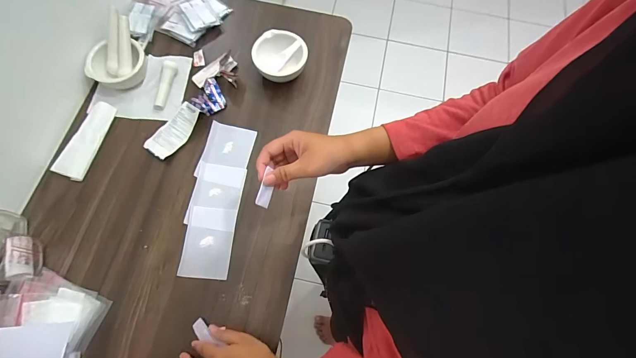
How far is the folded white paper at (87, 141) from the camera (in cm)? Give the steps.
Edge pixels: (104, 102), (65, 176)
Real size ≈ 14.4 cm
Size in pixels = √((104 − 65)² + (176 − 102)²) = 84 px
Focal length ≈ 320 px
Depth = focal length × real size / size in pixels = 320 × 14.4 / 84 = 54.9 cm
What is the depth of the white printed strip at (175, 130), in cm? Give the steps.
Edge pixels: (198, 109), (153, 155)
Real size ≈ 11.3 cm
Size in pixels = √((198 − 153)² + (155 − 109)²) = 64 px
Depth = focal length × real size / size in pixels = 320 × 11.3 / 64 = 56.5 cm
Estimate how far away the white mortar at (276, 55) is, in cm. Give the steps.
Edge pixels: (251, 54), (308, 54)
Real size ≈ 10.7 cm
Size in pixels = 308 − 251 = 57 px
Depth = focal length × real size / size in pixels = 320 × 10.7 / 57 = 60.1 cm
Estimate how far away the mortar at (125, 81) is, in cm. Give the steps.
Edge pixels: (84, 64), (147, 64)
Real size ≈ 11.5 cm
Size in pixels = 147 − 84 = 63 px
Depth = focal length × real size / size in pixels = 320 × 11.5 / 63 = 58.4 cm
